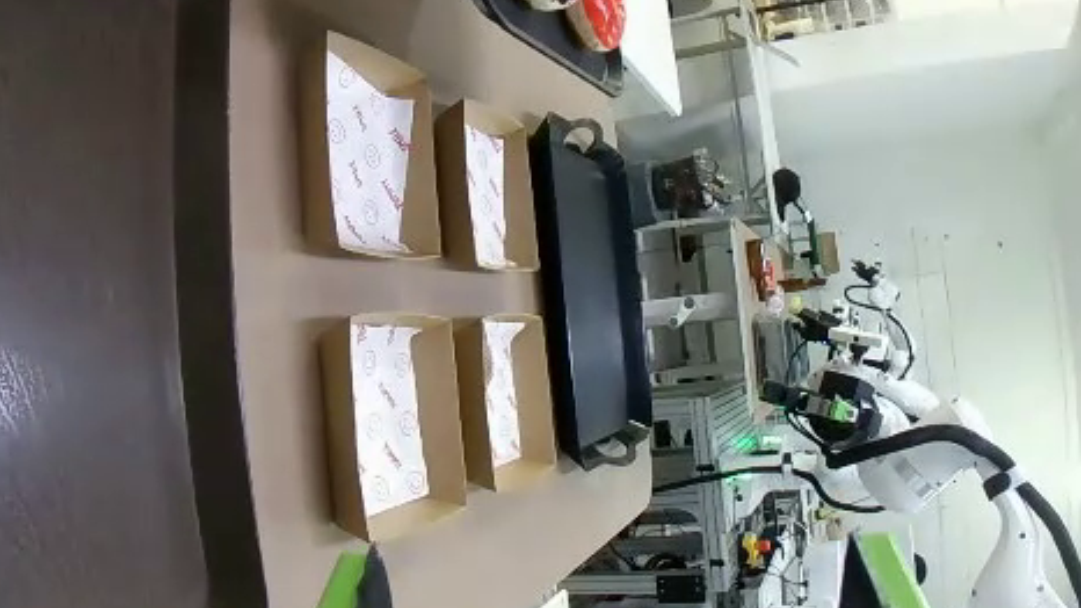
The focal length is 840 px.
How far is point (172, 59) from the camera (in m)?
0.406
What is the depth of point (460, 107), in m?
0.685
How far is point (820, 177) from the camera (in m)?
4.614
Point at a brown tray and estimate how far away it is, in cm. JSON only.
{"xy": [63, 527], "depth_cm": 30.6}
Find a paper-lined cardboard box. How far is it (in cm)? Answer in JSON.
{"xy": [465, 126], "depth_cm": 68.6}
